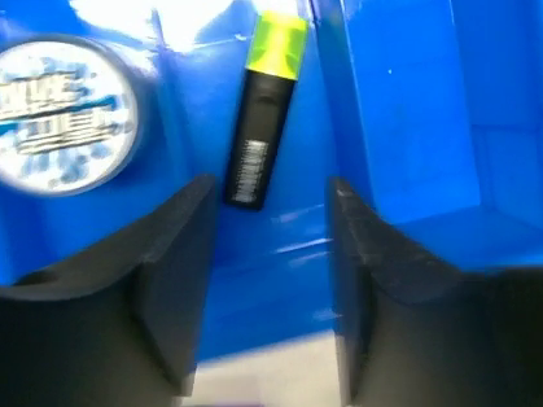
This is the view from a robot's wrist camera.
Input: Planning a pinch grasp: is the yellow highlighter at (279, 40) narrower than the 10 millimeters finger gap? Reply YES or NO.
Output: NO
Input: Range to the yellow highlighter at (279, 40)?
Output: 25.9 centimeters
